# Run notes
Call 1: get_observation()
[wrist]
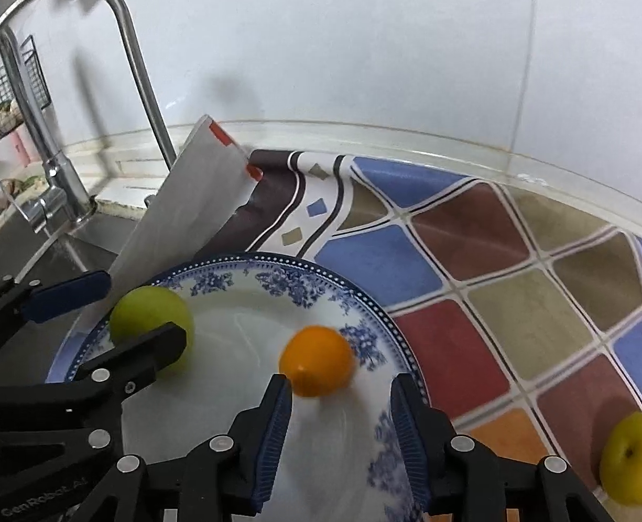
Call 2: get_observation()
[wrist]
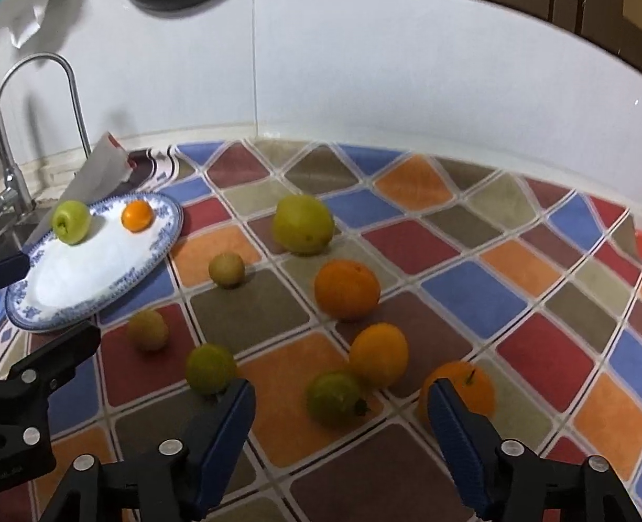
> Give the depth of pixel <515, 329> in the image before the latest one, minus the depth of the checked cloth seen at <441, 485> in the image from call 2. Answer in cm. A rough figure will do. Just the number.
4
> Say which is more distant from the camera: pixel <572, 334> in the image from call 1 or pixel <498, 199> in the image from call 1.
pixel <498, 199> in the image from call 1
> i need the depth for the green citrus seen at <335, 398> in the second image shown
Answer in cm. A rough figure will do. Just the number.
15
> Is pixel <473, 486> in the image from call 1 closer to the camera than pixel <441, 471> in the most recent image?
yes
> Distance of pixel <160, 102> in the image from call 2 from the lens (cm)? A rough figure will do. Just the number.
39
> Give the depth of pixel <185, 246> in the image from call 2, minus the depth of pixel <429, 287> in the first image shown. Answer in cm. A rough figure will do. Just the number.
9
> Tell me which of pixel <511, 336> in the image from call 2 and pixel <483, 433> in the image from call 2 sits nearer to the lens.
pixel <483, 433> in the image from call 2
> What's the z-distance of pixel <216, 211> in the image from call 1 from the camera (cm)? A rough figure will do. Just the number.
25
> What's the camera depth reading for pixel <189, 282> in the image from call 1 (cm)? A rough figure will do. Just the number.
20
